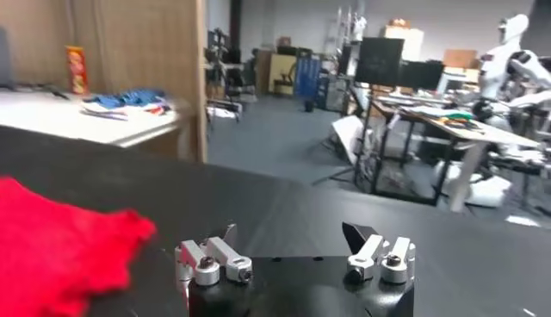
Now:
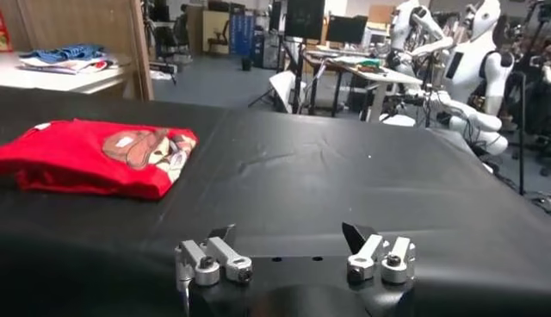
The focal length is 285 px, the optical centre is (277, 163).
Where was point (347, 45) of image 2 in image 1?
[420, 91]
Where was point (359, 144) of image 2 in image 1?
[497, 273]
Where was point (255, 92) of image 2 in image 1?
[316, 136]
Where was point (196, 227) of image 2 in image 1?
out of view
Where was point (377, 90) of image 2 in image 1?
[471, 150]
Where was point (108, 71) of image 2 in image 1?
[162, 117]
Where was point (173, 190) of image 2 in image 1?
out of view
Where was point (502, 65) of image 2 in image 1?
out of view
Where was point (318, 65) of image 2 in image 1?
[391, 114]
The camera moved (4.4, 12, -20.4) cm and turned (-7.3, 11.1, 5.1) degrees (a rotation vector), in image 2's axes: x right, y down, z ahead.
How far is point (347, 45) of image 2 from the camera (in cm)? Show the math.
Match in image 1: (420, 91)
Lens distortion: small
With the camera's turn undone = (420, 91) rotated by (7.3, -11.1, -5.1) degrees = (353, 48)
Shift in x = 353 - 347 = 6 px, too small to triangulate
Depth by eye ~ 385.1 cm
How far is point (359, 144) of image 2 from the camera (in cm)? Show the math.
Match in image 1: (497, 273)
Lens distortion: small
With the camera's turn undone = (497, 273) rotated by (7.3, -11.1, -5.1) degrees = (420, 208)
Shift in y = 208 - 144 = 64 px
Pixels from centre = 208 - 163 = 45 px
Depth = (focal length * move down - pixels from centre * move ahead) / shift = (285 * 12 - 45 * (-20.4)) / 64 = (3420 - (-918)) / 64 = 4338 / 64 = 67.8 cm
